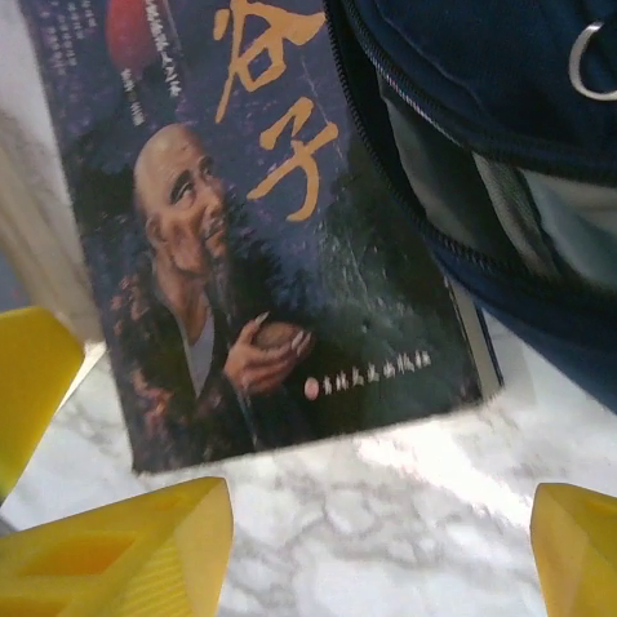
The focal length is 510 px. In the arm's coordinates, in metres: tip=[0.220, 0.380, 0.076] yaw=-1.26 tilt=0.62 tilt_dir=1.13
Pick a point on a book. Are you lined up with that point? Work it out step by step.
Book: pixel (278, 310)
Where the gripper would land if lowered vertically: (481, 431)
Offset right in the image ≈ -0.059 m
Offset up in the image ≈ 0.035 m
Image right, in the arm's axes = (cos(yaw), sin(yaw)) = (cos(-1.26), sin(-1.26)) = (0.306, -0.952)
Image up, in the arm's axes = (-sin(yaw), cos(yaw)) = (0.952, 0.306)
Move = offset right × image right + offset up × image up = -0.059 × (0.306, -0.952) + 0.035 × (0.952, 0.306) = (0.015, 0.067) m
Target = tip + move = (0.220, 0.380) + (0.015, 0.067) = (0.235, 0.447) m
Distance to move = √(0.015² + 0.067²) = 0.069 m
Lined up (within 0.02 m)? 0.069 ≥ 0.02, so no
